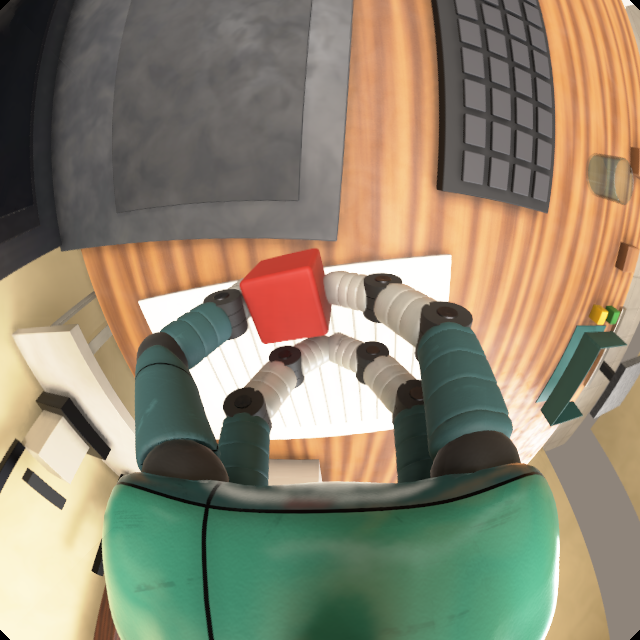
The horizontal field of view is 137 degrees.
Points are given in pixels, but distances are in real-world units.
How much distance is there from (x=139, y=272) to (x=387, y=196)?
1.047 ft

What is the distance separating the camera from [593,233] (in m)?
0.25

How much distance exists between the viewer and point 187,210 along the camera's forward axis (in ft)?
0.80

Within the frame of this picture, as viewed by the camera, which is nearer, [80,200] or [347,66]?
[347,66]

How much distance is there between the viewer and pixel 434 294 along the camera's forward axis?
0.30 m

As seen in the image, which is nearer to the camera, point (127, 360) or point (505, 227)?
point (505, 227)

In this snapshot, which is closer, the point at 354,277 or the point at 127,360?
the point at 354,277

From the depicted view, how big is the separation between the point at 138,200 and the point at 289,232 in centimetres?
17.9

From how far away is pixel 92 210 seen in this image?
0.757 feet

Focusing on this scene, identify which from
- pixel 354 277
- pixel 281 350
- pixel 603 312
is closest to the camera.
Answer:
pixel 354 277

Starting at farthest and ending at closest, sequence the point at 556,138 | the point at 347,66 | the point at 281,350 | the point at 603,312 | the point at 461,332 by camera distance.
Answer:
the point at 603,312
the point at 556,138
the point at 347,66
the point at 281,350
the point at 461,332

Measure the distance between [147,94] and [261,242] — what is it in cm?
22.2

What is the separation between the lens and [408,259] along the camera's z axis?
28.4 centimetres

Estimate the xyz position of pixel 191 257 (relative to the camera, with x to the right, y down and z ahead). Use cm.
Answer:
(-15.3, -7.4, 28.9)

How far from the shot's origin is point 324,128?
0.671ft

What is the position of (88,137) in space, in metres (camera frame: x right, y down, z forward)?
(-0.279, -0.220, 0.181)

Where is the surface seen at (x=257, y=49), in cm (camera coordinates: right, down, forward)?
(-5.9, -25.4, 15.5)

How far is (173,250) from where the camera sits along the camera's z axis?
0.28 metres

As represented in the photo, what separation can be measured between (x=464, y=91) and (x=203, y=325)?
303 millimetres

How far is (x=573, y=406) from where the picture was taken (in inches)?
15.72

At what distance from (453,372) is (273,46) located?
0.29m

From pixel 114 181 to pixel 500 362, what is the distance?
1.975 ft

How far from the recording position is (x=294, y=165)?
0.22 metres
